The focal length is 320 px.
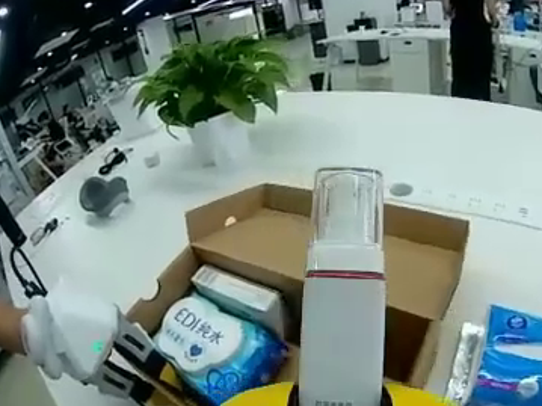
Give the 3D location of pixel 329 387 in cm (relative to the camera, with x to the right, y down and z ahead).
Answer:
(1.7, 5.8, 8.7)

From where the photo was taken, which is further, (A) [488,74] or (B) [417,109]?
(A) [488,74]

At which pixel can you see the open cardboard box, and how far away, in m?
(403, 270), 0.285 m

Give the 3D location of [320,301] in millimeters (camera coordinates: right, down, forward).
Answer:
(16, 32, 98)

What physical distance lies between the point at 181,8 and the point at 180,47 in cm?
638.9

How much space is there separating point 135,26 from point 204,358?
7150 millimetres

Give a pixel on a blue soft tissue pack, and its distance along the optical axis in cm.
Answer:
[532, 373], 15.5 cm

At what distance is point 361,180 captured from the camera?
0.113 m

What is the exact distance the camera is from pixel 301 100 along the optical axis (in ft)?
3.626

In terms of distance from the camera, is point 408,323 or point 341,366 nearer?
point 341,366

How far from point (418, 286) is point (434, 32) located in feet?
11.334

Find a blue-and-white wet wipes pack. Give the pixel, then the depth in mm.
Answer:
(210, 340), 285 mm

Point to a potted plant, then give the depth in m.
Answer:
(210,94), 0.655 m

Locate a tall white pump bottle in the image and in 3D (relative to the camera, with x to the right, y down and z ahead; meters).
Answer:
(343,328), at (0.022, 0.040, 0.093)

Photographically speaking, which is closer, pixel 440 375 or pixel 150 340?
pixel 440 375

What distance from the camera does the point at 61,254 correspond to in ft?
2.224

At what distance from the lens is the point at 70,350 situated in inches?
7.18

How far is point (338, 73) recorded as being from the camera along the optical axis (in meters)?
4.041

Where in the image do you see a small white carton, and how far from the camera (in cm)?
(237, 293), 32.3 cm

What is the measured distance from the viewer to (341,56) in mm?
4083

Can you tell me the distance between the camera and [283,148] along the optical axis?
76.8 cm

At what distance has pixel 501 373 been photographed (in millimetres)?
169

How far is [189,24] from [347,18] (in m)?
3.199
